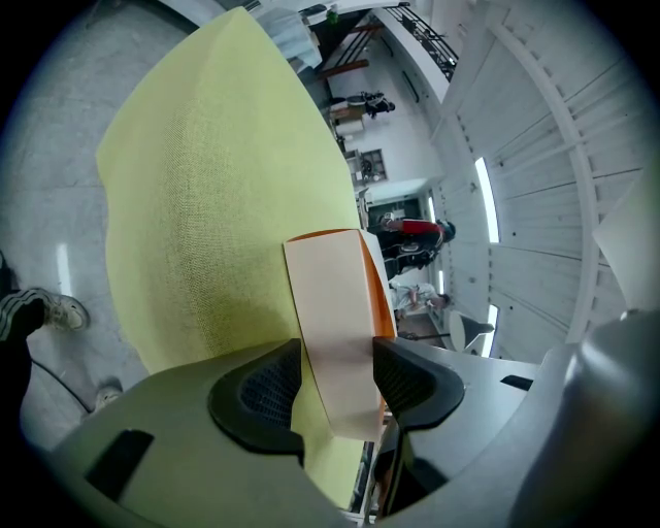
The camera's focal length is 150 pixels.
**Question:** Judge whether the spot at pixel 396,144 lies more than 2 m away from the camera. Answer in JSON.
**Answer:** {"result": true}

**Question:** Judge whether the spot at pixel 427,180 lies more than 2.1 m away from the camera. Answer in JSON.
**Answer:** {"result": true}

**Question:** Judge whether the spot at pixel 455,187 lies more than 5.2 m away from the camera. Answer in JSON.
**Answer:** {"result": false}

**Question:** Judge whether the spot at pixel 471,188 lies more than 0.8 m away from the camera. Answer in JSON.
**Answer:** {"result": true}

